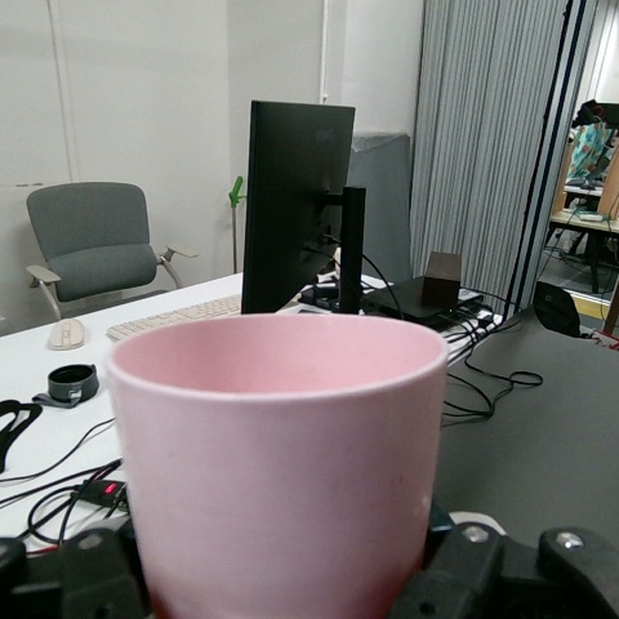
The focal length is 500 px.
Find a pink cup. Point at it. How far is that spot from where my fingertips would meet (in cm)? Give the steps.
Where the fingertips would meet: pixel (300, 503), depth ≈ 16.4 cm
Pink cup: pixel (284, 463), depth ≈ 7.5 cm
Ahead = object depth - fingertip depth = 7.5 - 16.4 = -8.9 cm
Right of the fingertips ≈ 0.3 cm
Down from the fingertips ≈ -4.0 cm
Straight-line distance = sqrt(ahead^2 + right^2 + down^2) = sqrt((-8.9)^2 + 0.3^2 + (-4.0)^2) = 9.8 cm
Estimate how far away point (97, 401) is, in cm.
80.6
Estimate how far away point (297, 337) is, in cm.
13.0
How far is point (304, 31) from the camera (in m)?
2.085
